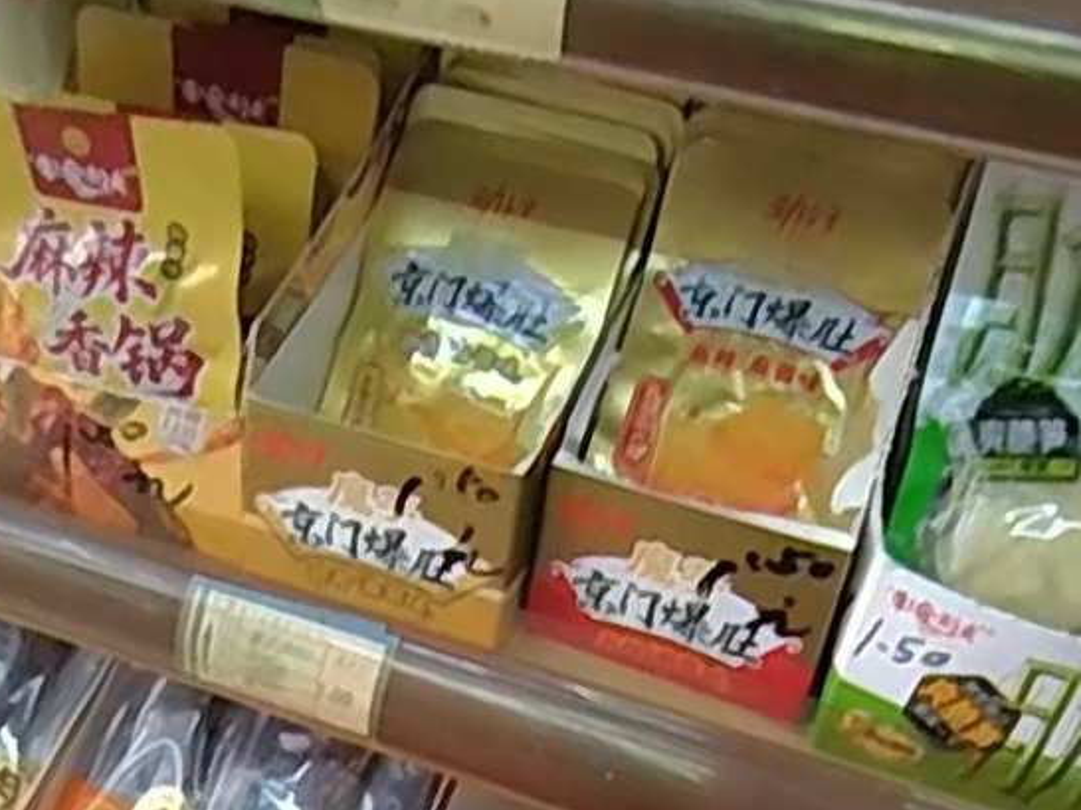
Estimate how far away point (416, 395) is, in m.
0.35
